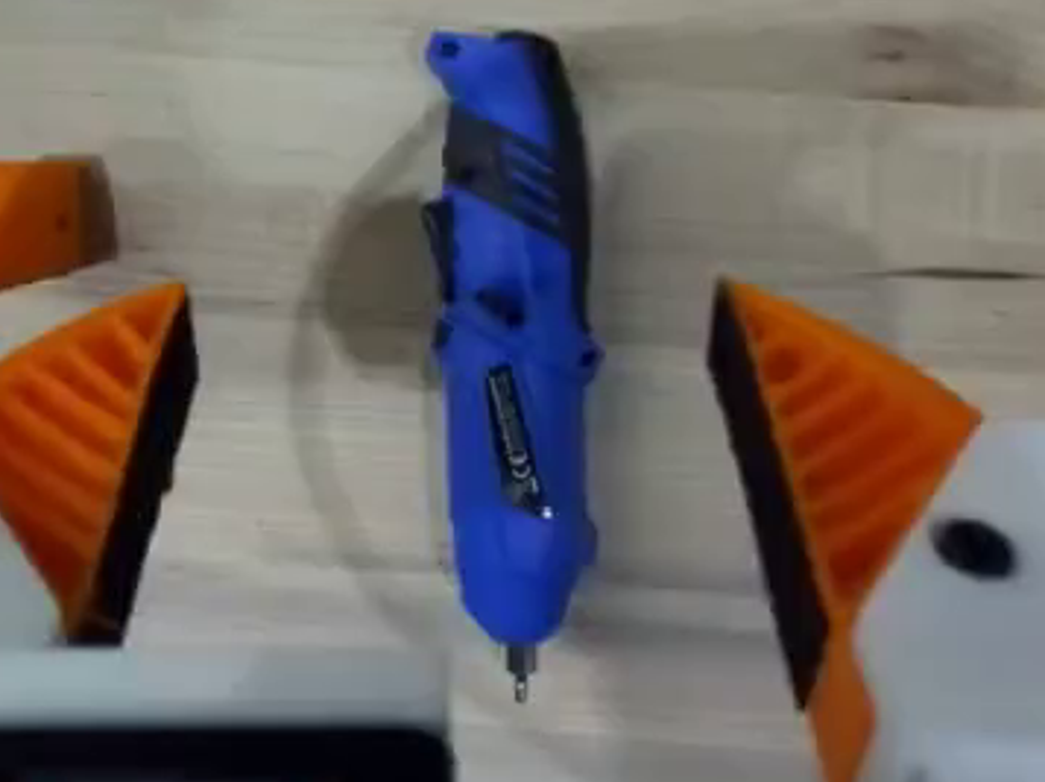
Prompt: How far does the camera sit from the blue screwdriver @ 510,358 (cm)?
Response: 34.1 cm

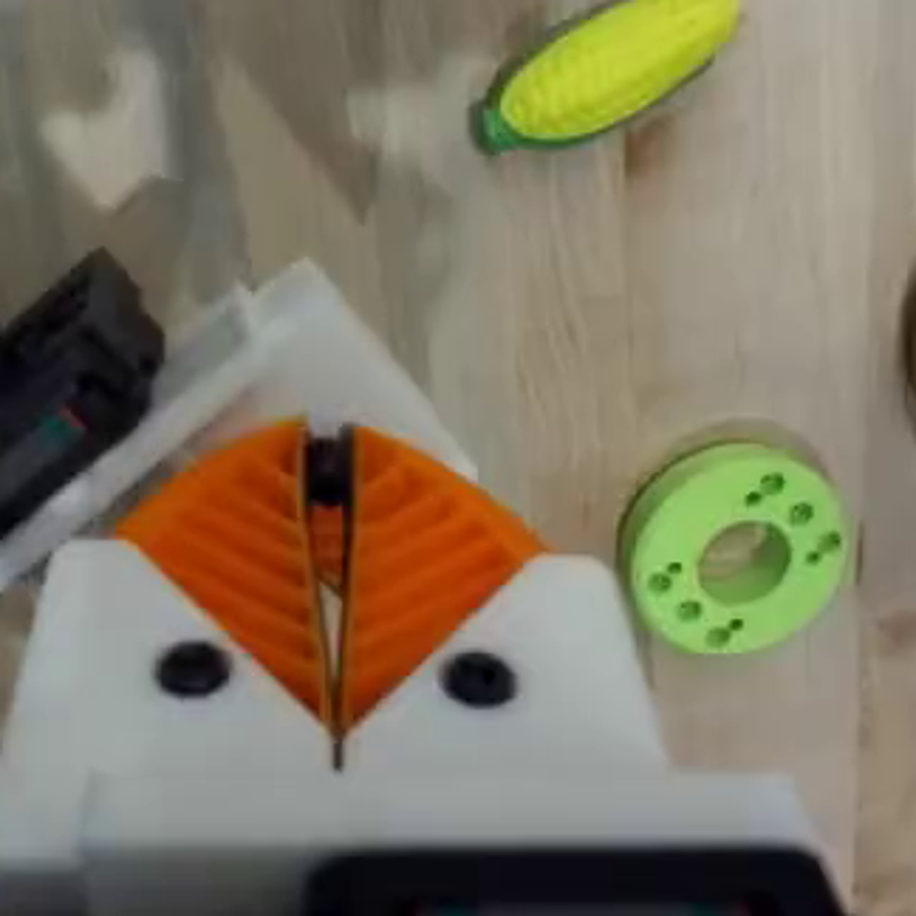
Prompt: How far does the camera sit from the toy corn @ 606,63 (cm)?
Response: 32.5 cm

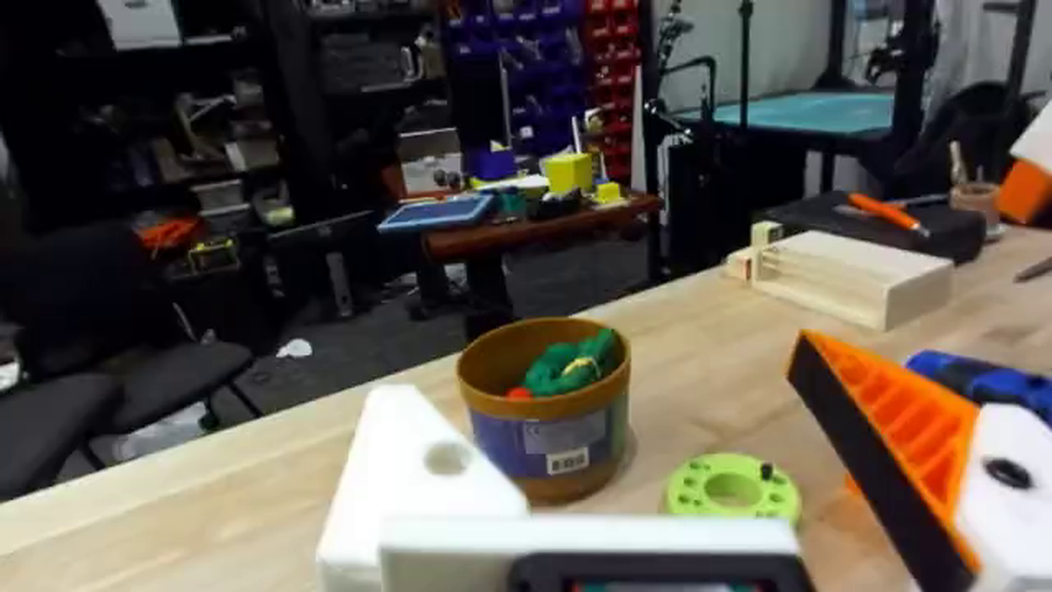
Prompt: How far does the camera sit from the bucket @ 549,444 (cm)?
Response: 42.6 cm

